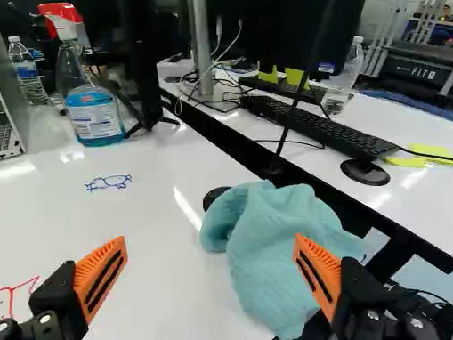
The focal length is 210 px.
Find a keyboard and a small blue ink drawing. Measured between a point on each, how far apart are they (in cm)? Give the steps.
Keyboard: pixel (360, 146), depth ≈ 45.0 cm
Small blue ink drawing: pixel (119, 181), depth ≈ 41.3 cm
Difference across the image ≈ 50.1 cm
Depth difference = 45.0 − 41.3 = 3.7 cm
Distance = √(difference across the image² + depth difference²) = √(50.1² + 3.7²) = 50.2 cm
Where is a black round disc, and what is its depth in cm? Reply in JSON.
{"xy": [363, 172], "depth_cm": 42.6}
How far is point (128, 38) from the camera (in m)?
0.38
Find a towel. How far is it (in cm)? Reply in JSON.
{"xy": [252, 223], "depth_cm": 23.4}
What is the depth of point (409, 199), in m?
0.37
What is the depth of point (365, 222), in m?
0.37
